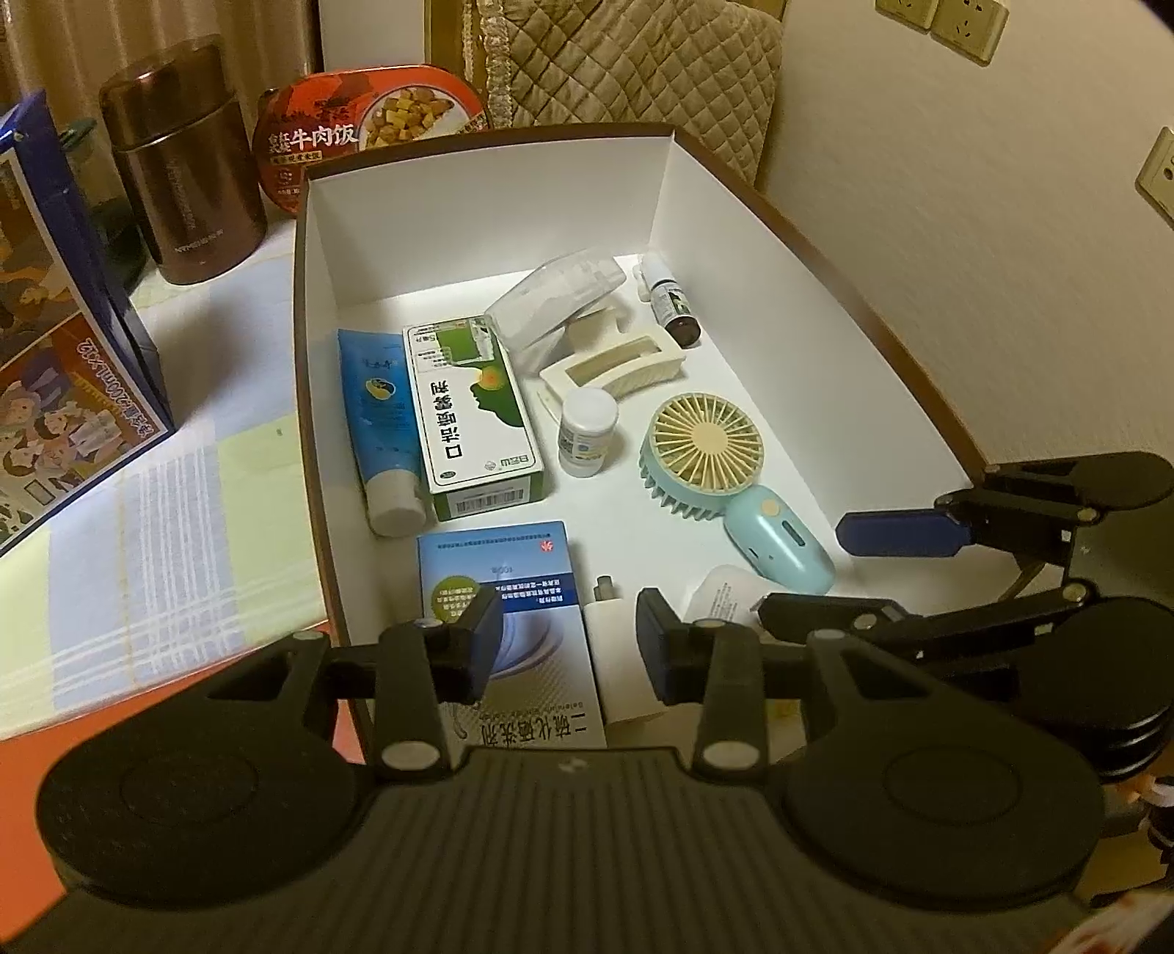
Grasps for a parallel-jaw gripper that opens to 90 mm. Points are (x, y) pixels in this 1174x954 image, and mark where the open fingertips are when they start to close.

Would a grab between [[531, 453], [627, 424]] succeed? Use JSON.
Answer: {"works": true}

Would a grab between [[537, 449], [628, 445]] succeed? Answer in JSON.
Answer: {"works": true}

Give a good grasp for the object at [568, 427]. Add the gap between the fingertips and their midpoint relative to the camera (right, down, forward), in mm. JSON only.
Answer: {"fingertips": [[539, 435], [629, 453]], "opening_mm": 48, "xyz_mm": [7, -12, 287]}

